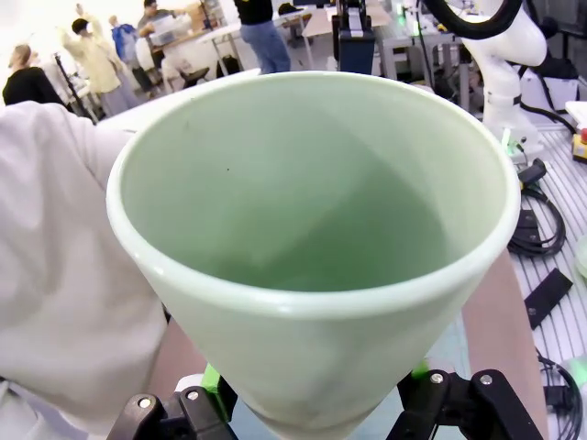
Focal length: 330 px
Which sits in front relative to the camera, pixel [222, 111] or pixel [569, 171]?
Pixel [222, 111]

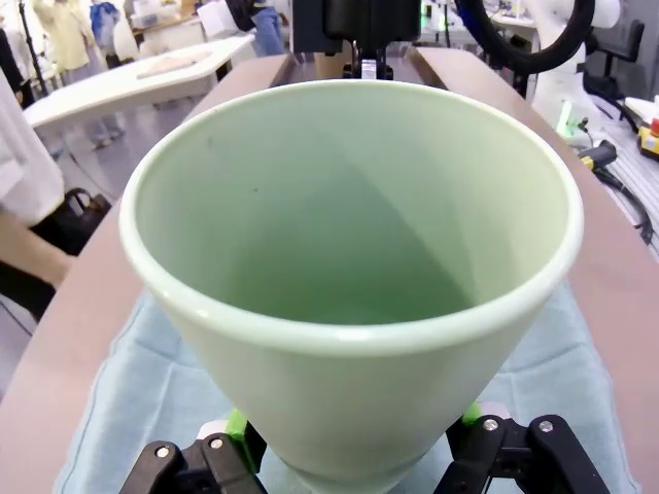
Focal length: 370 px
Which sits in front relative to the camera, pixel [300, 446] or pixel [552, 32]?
Pixel [300, 446]

